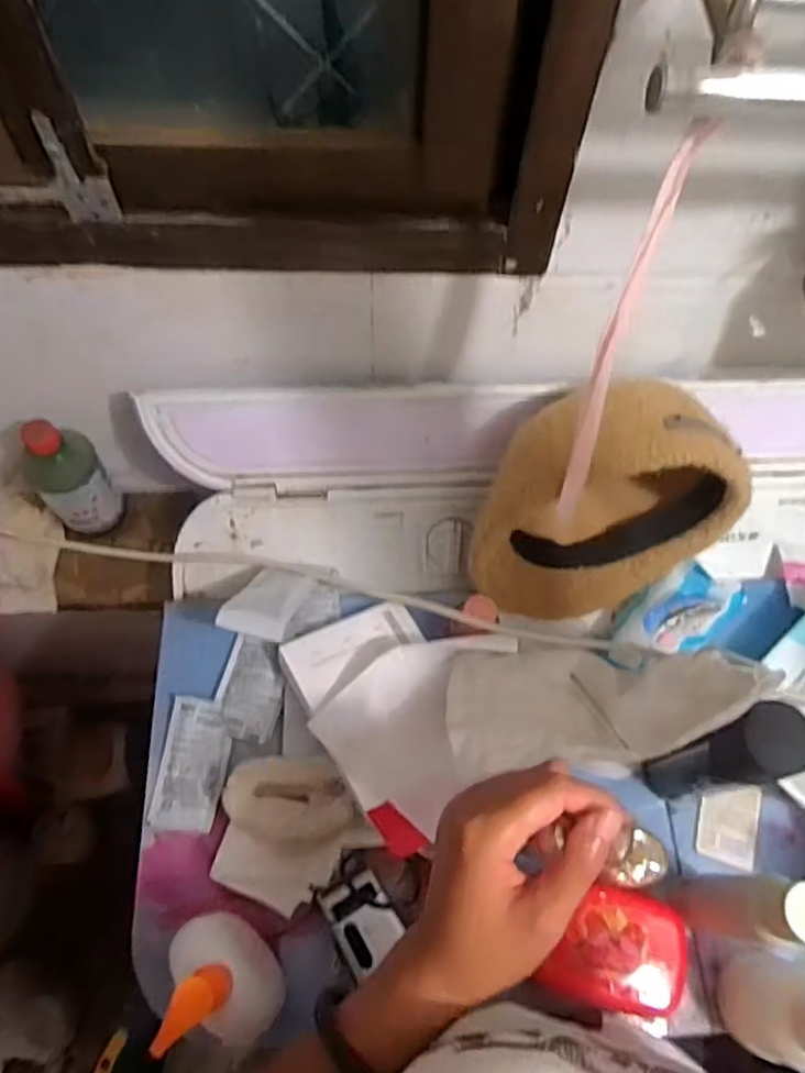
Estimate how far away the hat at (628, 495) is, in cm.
61.5
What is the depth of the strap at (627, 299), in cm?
44.0
